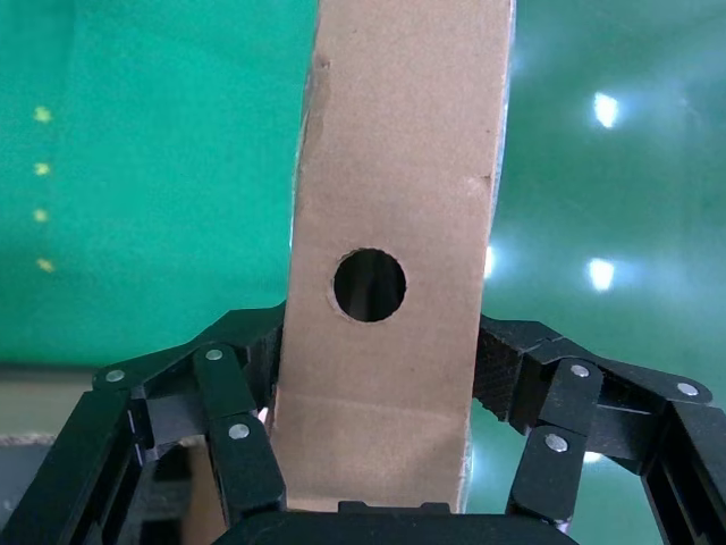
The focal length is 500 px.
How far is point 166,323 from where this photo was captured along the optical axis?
1.806 ft

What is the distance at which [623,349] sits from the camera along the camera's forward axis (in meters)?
0.89

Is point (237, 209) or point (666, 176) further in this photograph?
point (666, 176)

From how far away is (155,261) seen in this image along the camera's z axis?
21.54 inches

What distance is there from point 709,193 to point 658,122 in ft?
0.62

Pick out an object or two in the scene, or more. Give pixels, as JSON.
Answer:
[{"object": "box", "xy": [389, 193]}]

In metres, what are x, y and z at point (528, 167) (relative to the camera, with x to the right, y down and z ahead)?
(0.261, -0.167, 0.799)

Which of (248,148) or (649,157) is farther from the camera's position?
(649,157)

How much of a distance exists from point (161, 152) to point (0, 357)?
0.888 feet

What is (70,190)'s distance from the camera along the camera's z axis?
20.03 inches

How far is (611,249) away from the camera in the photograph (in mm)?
877

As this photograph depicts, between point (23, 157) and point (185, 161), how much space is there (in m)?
0.16

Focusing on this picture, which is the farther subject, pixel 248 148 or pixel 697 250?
pixel 697 250

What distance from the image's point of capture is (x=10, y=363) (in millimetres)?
482

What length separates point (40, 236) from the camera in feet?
1.62

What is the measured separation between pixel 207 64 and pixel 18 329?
0.36 meters

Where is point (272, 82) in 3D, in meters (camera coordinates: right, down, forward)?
(-0.113, -0.237, 0.613)

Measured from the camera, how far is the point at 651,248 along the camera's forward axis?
921 mm
